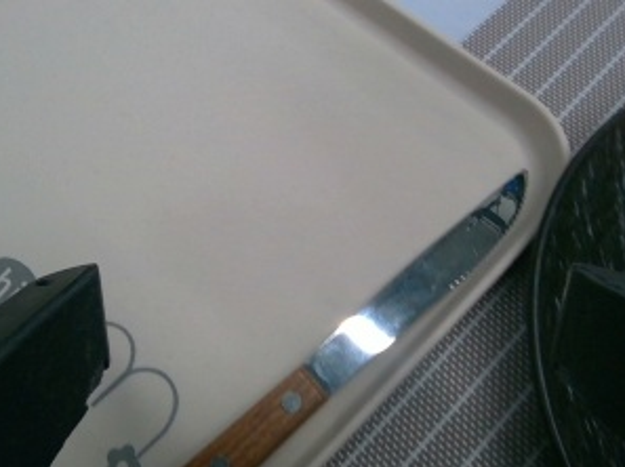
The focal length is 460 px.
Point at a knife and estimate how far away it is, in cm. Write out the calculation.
Position in the image: (369, 331)
Endpoints: (331, 334), (361, 367)
Size in pixels = sqrt((361 - 331)^2 + (367 - 334)^2) = 45 px
Physical size: about 1.4 cm
Distance = focal length * physical size / size in pixels = 460 * 1.4 / 45 = 14.3 cm
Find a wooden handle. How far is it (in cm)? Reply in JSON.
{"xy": [238, 451], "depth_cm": 13.1}
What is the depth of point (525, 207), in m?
0.159
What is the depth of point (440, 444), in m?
0.139
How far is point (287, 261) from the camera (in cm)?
16.0
